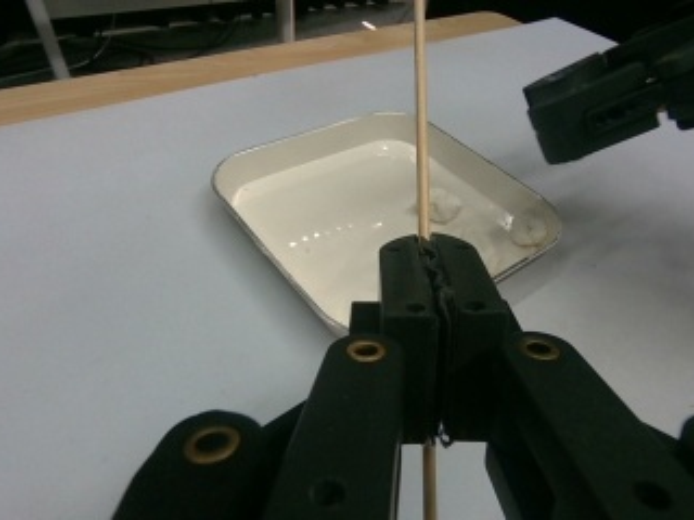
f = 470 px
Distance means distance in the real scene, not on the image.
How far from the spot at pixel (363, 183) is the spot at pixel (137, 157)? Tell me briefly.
roughly 14.0 centimetres
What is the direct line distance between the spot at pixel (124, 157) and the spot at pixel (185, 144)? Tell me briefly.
Straight line: 3.7 centimetres.
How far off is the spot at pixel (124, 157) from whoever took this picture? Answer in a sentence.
It's about 29.8 centimetres away.
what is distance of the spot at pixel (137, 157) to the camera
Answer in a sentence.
I'd estimate 29.9 centimetres.
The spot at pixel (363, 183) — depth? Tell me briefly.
28.9 centimetres, roughly.
